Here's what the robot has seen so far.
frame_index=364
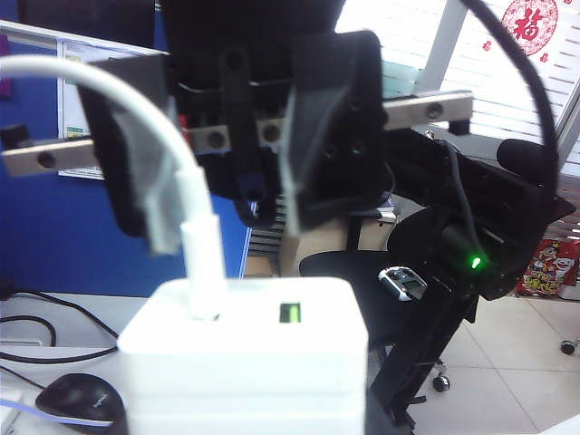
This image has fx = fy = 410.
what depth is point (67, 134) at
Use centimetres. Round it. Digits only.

62

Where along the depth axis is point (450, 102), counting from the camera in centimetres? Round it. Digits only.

16

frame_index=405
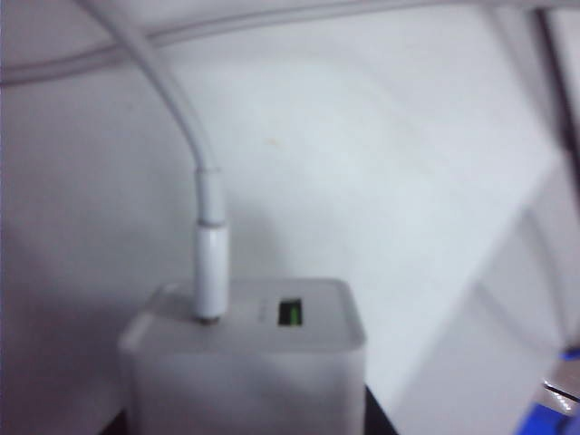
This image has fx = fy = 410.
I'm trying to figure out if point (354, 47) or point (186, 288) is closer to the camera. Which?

point (186, 288)

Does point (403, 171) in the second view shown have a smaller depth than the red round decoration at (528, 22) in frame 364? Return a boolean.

true

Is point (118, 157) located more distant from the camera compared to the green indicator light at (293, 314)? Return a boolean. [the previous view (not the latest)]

true

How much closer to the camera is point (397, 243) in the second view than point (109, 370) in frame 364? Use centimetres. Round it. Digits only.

44

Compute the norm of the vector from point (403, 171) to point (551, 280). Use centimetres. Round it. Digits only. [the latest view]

10

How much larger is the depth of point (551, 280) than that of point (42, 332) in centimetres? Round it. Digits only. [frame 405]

9

